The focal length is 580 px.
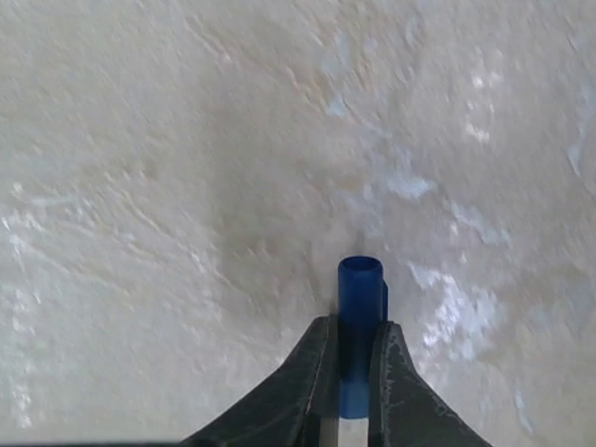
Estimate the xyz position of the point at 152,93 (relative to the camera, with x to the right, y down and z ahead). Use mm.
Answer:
(-32, -29, 137)

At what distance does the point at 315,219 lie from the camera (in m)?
0.15

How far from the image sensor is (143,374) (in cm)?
16.2

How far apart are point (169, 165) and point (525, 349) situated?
0.11m

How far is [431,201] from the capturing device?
14.6 centimetres

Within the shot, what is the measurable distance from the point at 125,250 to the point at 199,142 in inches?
1.31

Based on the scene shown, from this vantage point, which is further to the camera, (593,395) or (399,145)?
(593,395)

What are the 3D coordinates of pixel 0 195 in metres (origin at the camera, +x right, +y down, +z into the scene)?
(-0.067, -0.006, 0.145)

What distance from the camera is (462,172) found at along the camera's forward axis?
0.14 meters

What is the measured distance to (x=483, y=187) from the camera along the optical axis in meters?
0.14

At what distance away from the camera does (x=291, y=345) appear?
15.9 centimetres

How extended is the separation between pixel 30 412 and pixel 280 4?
0.12 metres

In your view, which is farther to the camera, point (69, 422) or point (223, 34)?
point (69, 422)

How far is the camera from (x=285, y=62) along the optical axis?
0.14 m

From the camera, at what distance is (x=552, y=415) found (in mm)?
169

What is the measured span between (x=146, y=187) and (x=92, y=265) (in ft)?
0.08

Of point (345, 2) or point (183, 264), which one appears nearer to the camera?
point (345, 2)

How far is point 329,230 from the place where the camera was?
148 millimetres

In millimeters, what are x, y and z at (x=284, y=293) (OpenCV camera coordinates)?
(-3, 18, 154)

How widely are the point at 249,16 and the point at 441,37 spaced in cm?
4.4
